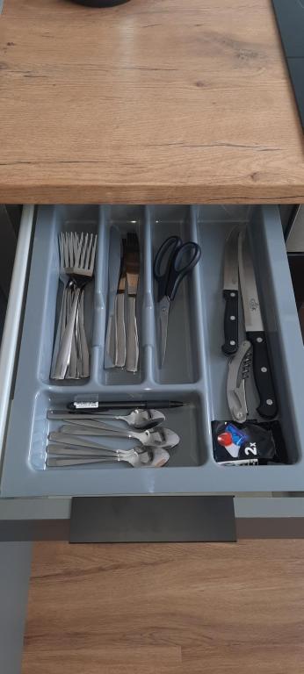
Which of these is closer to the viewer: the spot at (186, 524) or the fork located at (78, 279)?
spot at (186, 524)
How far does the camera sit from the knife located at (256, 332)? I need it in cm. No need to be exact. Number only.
98
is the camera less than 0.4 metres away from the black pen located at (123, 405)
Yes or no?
no
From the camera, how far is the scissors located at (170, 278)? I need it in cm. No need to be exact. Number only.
101
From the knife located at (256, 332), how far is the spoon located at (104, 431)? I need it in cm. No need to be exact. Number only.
22
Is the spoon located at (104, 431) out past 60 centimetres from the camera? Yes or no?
yes
